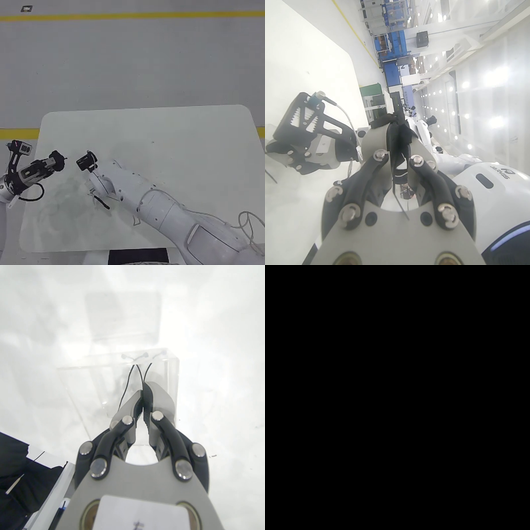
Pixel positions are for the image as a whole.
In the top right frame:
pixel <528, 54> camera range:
10.7 feet
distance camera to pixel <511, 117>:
12.9 feet
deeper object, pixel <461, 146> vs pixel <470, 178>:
pixel <461, 146>
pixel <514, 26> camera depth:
11.3 feet
